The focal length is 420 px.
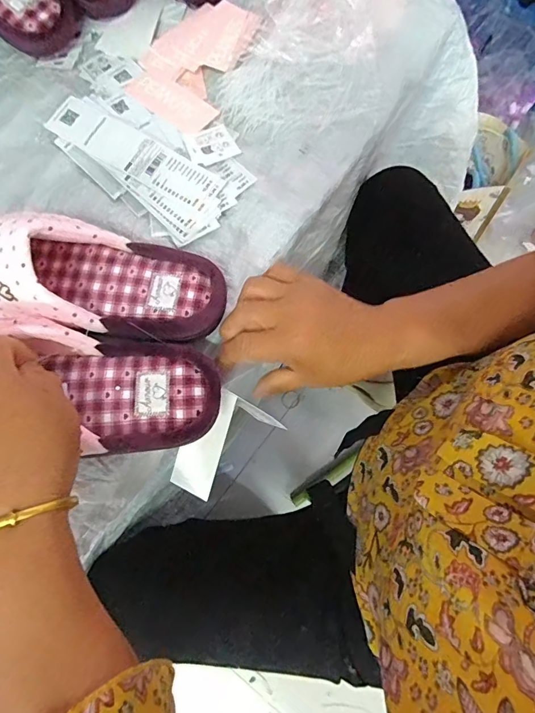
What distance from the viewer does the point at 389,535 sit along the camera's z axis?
0.303m

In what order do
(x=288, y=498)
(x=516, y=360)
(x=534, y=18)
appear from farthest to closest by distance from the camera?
(x=534, y=18), (x=288, y=498), (x=516, y=360)

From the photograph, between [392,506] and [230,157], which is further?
[230,157]

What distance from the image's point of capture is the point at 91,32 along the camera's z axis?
45.9cm

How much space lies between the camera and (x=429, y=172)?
2.208 ft

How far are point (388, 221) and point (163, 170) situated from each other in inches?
11.20

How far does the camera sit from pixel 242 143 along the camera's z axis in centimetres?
41.9

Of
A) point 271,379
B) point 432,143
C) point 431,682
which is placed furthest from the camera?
point 432,143

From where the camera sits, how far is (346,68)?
42.3cm

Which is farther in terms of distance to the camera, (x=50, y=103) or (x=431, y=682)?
(x=50, y=103)

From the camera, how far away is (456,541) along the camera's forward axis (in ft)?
0.748

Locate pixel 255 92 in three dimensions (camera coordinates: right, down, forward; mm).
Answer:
(-12, -266, 424)

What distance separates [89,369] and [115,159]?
216mm

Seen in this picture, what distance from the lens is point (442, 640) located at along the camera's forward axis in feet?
0.683

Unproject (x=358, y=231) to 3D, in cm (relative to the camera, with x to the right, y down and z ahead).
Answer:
(11.7, -16.1, 54.4)

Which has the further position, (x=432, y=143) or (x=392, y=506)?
(x=432, y=143)

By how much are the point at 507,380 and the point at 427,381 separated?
0.408ft

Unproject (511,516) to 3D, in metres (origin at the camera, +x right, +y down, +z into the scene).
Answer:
(0.128, 0.084, 0.221)

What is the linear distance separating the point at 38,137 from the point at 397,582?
50.3cm

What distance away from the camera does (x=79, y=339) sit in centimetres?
32.1

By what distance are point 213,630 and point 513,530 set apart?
30.6 centimetres

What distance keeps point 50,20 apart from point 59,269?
10.83 inches

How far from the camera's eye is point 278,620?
39.9 cm
